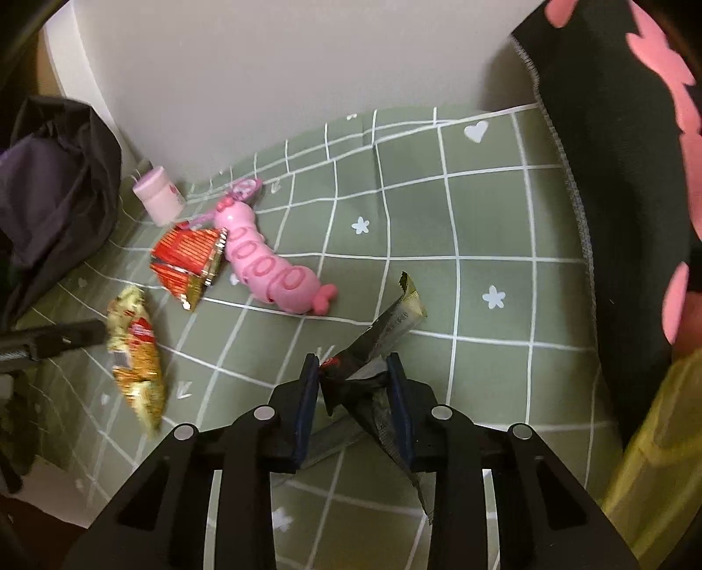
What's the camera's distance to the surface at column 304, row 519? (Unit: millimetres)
96 millimetres.
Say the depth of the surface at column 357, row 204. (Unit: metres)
0.188 metres.
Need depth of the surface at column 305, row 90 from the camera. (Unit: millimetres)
189 millimetres.
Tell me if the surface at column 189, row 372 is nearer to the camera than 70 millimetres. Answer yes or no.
No.
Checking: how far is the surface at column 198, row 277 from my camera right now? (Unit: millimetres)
179 millimetres.
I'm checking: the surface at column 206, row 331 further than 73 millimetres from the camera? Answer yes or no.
Yes.
